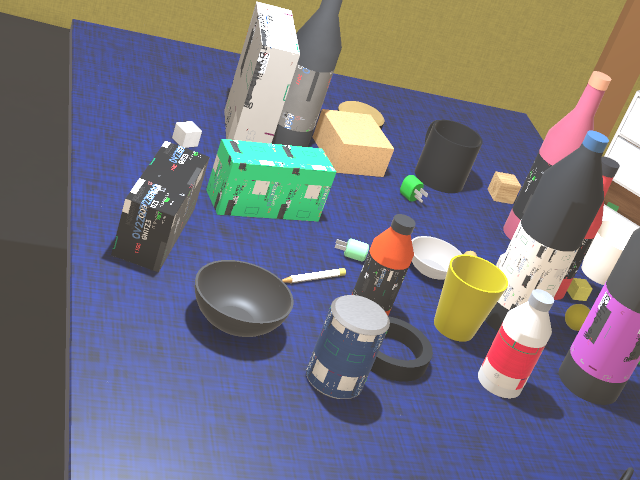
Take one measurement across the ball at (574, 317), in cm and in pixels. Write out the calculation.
Actual size ~ 3.7 cm
Opposite edges: (570, 327), (581, 304)
Size in the image = sqrt((581 - 570)**2 + (327 - 304)**2) = 25 px
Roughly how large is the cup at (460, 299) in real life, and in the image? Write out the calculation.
Actual size ~ 11.9 cm
Opposite edges: (439, 331), (487, 261)
Size in the image = sqrt((487 - 439)**2 + (331 - 261)**2) = 85 px
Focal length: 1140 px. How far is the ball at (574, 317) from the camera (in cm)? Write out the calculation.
Depth = focal length * actual size / size in the image = 1140 * 3.7 / 25 = 168.7 cm
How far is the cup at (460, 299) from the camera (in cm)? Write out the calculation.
Depth = focal length * actual size / size in the image = 1140 * 11.9 / 85 = 159.6 cm
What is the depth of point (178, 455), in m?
1.232
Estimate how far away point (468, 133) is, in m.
1.956
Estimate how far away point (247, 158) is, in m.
1.630
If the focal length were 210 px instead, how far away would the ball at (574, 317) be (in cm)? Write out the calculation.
Depth = focal length * actual size / size in the image = 210 * 3.7 / 25 = 31.1 cm
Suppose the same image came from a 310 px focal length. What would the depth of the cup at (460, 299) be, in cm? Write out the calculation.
Depth = focal length * actual size / size in the image = 310 * 11.9 / 85 = 43.4 cm
